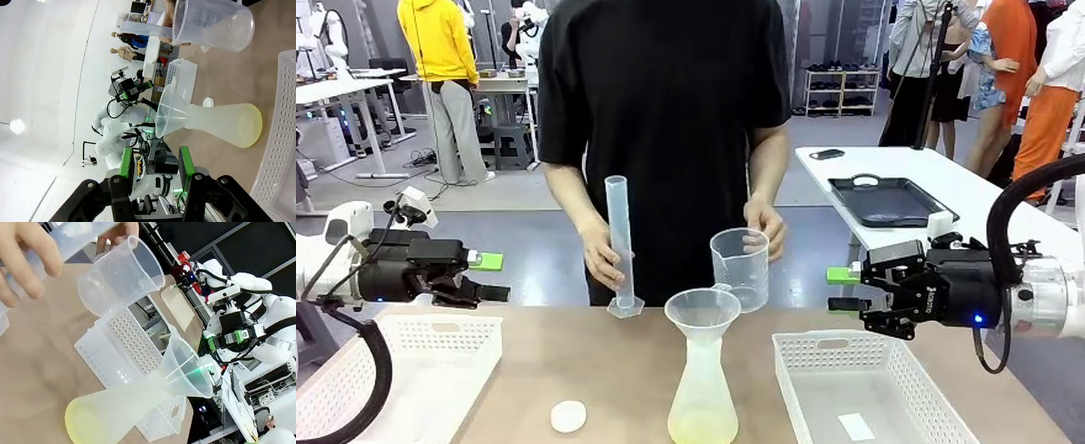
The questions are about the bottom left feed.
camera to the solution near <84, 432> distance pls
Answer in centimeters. Roughly 41.9 cm
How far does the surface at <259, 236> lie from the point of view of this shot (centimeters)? Roughly 397.4 cm
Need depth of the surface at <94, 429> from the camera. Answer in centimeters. Roughly 41.9 cm
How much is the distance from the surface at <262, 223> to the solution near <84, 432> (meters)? Roughly 4.279 m
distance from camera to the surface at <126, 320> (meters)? Roughly 0.748 m
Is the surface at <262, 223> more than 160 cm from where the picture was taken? Yes
